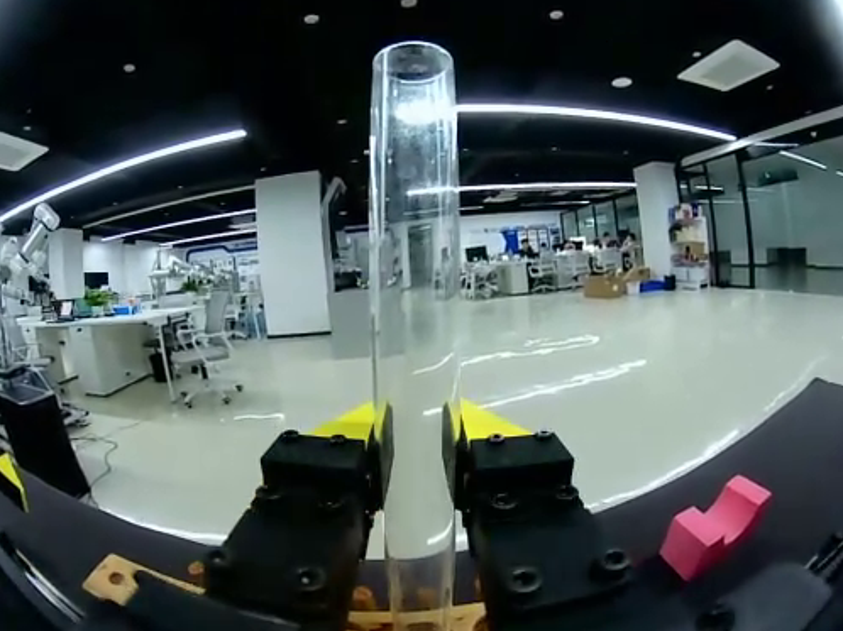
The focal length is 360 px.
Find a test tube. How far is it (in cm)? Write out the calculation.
Position in the image: (413, 124)
Edge pixels: (373, 351), (456, 351)
Apparent size = 456 - 373 = 83 px
Real size ~ 2.3 cm
Distance from the camera = focal length * real size / apparent size = 360 * 2.3 / 83 = 10.0 cm
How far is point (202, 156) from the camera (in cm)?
381.4
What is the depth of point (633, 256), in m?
5.312
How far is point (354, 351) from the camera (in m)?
3.658
